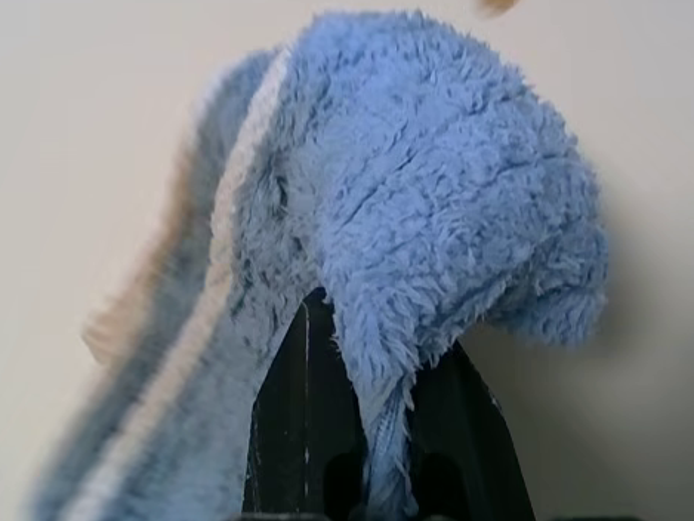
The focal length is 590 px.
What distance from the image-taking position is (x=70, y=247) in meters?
0.19

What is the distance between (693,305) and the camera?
0.15 metres

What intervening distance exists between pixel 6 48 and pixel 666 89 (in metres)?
0.24

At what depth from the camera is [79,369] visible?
17.4 cm

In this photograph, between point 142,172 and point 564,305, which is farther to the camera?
point 142,172

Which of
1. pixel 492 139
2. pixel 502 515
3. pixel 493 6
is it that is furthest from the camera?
pixel 493 6

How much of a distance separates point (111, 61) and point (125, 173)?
1.99 inches

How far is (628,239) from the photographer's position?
156 millimetres

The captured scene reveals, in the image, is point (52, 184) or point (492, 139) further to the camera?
point (52, 184)

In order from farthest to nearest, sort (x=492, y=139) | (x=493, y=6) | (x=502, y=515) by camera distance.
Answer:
(x=493, y=6) > (x=492, y=139) > (x=502, y=515)

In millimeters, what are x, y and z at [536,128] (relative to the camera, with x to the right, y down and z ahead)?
(31, -22, 98)

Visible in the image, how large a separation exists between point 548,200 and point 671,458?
0.293ft

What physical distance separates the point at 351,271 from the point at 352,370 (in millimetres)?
16

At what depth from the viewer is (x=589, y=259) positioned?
103 mm

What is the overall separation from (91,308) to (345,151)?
0.375 ft

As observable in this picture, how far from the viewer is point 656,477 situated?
14.5cm

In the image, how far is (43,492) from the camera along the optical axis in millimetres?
163

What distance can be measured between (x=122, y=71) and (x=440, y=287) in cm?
17.2

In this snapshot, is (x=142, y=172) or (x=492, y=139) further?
(x=142, y=172)

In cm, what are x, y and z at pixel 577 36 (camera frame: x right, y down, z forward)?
(6.9, -6.7, 17.8)

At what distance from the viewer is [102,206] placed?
7.58 inches

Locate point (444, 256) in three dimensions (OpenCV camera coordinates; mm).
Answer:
(15, -1, 91)

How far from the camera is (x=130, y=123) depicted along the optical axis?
0.663 ft
